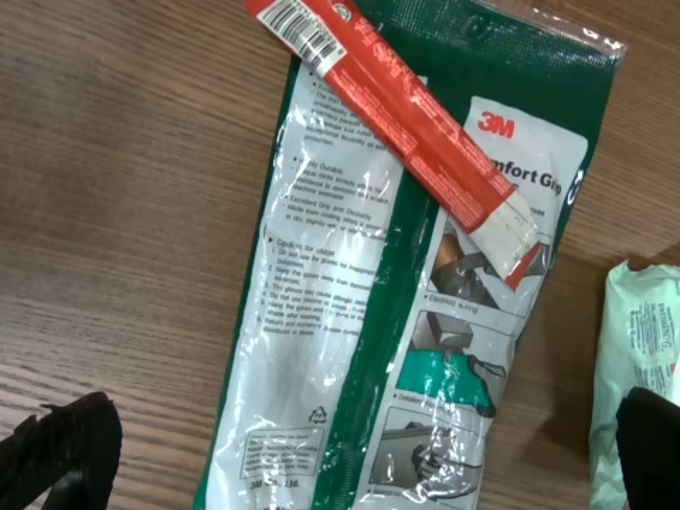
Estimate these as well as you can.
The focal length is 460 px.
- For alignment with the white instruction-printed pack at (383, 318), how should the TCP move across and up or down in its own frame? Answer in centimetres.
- Right by 0.2 cm / down by 4.0 cm.
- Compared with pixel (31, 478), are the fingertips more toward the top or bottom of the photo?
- Top.
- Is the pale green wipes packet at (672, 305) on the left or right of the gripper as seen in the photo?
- Right.
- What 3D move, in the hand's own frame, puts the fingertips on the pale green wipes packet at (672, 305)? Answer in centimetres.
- Right by 13.3 cm / down by 3.9 cm / forward by 10.5 cm.
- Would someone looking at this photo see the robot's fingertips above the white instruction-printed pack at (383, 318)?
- No.
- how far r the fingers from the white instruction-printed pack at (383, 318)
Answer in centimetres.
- Roughly 10.5 cm.
